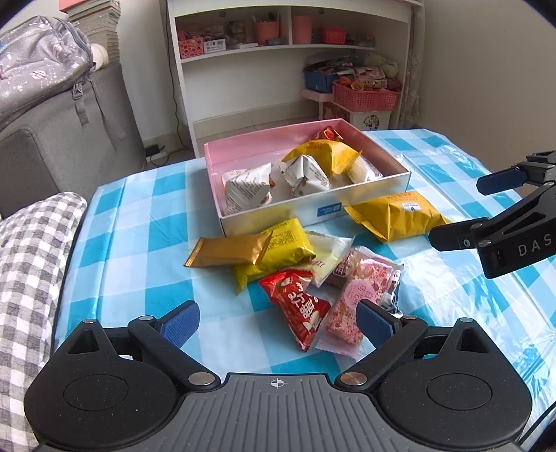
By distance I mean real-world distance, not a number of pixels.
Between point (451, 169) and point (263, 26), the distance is 39.4 in.
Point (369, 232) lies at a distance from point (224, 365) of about 8.5 in.
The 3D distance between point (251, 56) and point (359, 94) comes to 22.0 in.
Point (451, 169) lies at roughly 15.8 in from the camera.
